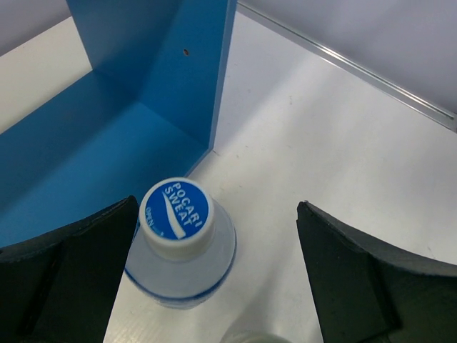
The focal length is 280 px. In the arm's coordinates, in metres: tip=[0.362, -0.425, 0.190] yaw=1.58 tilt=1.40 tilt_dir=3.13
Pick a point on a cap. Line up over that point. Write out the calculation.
Cap: at (176, 210)
Going straight down, the gripper lands at: (216, 206)
Offset right in the image ≈ -0.018 m
Offset up in the image ≈ -0.018 m
Image right, in the arm's axes = (cos(yaw), sin(yaw)) = (cos(1.58), sin(1.58)) = (-0.009, 1.000)
Image up, in the arm's axes = (-sin(yaw), cos(yaw)) = (-1.000, -0.009)
Move = offset right × image right + offset up × image up = -0.018 × (-0.009, 1.000) + (-0.018) × (-1.000, -0.009) = (0.018, -0.018) m
New position = tip + move = (0.362, -0.425) + (0.018, -0.018) = (0.380, -0.443) m
Length of the move = √(0.018² + (-0.018)²) = 0.025 m
Lined up already (within 0.02 m)? 0.025 ≥ 0.02, so no
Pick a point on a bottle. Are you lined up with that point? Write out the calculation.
Bottle: at (183, 249)
Going straight down, the gripper lands at: (216, 206)
Offset right in the image ≈ -0.015 m
Offset up in the image ≈ -0.031 m
Image right, in the arm's axes = (cos(yaw), sin(yaw)) = (cos(1.58), sin(1.58)) = (-0.009, 1.000)
Image up, in the arm's axes = (-sin(yaw), cos(yaw)) = (-1.000, -0.009)
Move = offset right × image right + offset up × image up = -0.015 × (-0.009, 1.000) + (-0.031) × (-1.000, -0.009) = (0.031, -0.015) m
New position = tip + move = (0.362, -0.425) + (0.031, -0.015) = (0.393, -0.440) m
Length of the move = √(0.031² + (-0.015)²) = 0.034 m
Lined up (within 0.02 m)? 0.034 ≥ 0.02, so no
